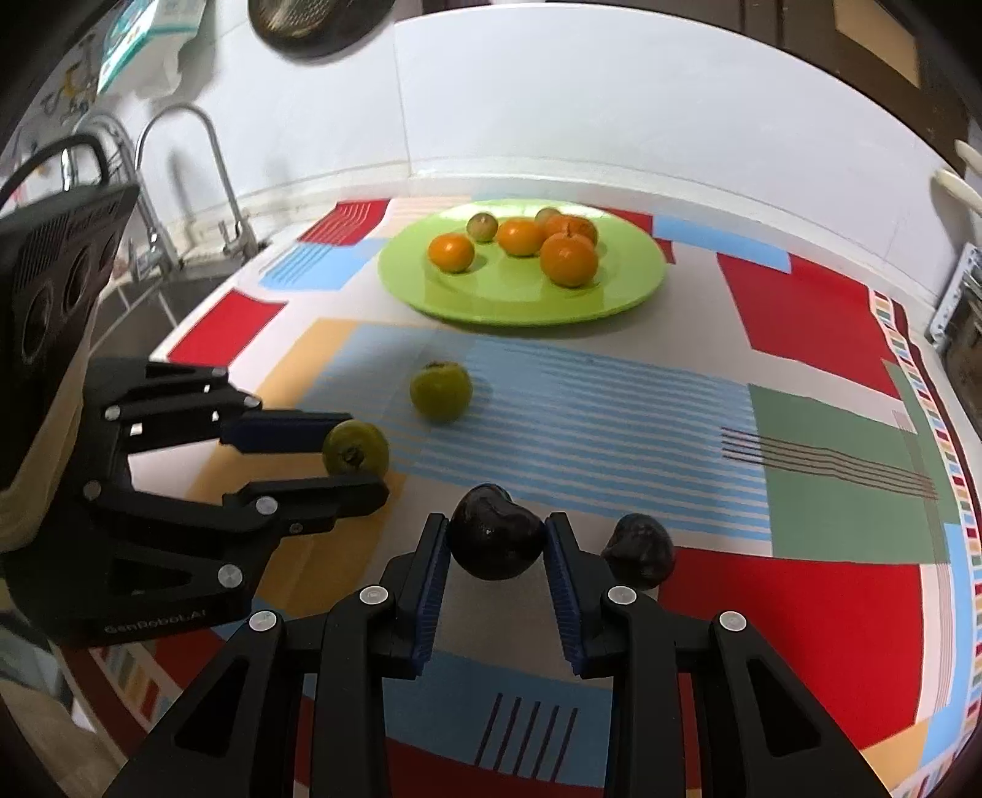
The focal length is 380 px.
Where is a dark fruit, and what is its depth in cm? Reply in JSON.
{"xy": [496, 538], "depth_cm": 10.5}
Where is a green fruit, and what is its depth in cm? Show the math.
Pixel: (441, 391)
Edge pixels: (410, 392), (472, 392)
Size in the image = 472 - 410 = 62 px
True size ≈ 2.9 cm
Depth = focal length · true size / size in the image = 380 · 2.9 / 62 = 17.8 cm
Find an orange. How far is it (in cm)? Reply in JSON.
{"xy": [452, 250], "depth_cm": 25.0}
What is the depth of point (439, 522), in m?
0.11
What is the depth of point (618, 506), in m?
0.15
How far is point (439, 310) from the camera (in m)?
0.21
